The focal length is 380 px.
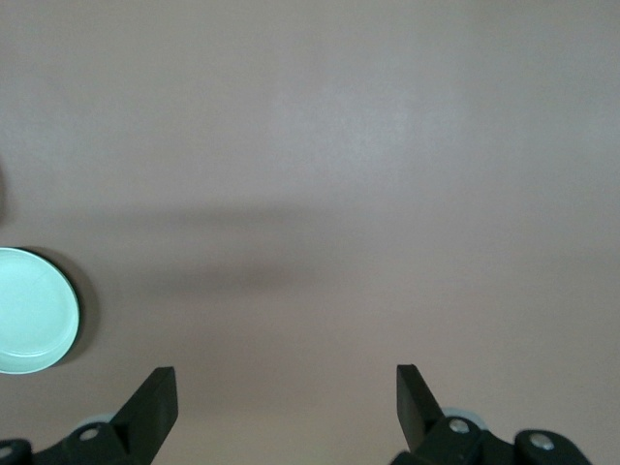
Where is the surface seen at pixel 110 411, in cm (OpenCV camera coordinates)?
(-33.7, 29.6, 62.1)

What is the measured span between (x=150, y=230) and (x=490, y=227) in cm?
51.8

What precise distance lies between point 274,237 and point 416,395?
18.08 inches

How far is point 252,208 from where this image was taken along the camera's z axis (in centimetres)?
56.2

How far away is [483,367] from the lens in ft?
2.024

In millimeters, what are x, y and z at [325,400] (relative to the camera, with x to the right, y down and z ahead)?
(21, 278, 623)

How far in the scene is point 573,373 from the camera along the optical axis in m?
0.622

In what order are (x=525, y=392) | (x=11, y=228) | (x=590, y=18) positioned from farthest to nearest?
1. (x=525, y=392)
2. (x=11, y=228)
3. (x=590, y=18)

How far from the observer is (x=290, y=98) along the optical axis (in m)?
0.533

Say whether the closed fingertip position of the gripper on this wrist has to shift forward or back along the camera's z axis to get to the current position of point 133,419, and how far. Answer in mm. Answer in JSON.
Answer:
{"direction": "back", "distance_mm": 51}

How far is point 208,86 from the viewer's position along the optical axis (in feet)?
1.733

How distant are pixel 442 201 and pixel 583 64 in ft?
0.897

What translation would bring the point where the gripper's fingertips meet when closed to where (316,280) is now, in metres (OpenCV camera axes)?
(0.017, 0.012, 0.421)

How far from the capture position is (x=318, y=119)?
53.9 cm

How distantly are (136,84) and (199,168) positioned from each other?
14.3cm

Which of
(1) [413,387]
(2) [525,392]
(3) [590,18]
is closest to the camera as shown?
(1) [413,387]

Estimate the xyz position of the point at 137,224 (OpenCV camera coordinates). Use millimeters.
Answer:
(-265, -15, 564)

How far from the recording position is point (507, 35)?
521 millimetres

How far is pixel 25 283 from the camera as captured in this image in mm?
568

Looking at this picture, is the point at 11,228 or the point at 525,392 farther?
the point at 525,392

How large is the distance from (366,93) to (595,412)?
2.154 feet

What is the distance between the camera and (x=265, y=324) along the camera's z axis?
0.597 m

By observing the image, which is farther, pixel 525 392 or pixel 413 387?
pixel 525 392

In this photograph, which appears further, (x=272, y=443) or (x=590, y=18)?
(x=272, y=443)

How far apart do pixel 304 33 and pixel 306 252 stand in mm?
312

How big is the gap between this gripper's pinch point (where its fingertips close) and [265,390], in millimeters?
501

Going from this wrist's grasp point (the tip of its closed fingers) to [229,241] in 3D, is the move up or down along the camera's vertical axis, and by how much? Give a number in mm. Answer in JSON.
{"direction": "up", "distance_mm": 48}
